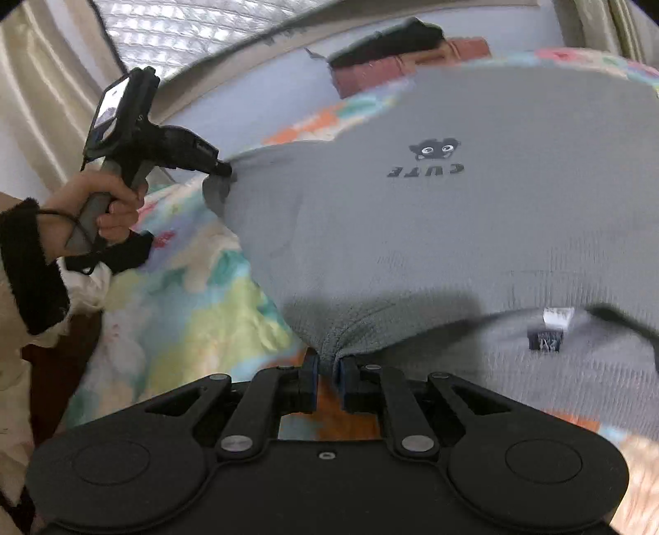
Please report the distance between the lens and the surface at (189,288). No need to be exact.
~32 cm
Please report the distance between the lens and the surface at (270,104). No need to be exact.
~89 cm
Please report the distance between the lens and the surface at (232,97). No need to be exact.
~85 cm
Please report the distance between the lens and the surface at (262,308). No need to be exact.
~23 cm
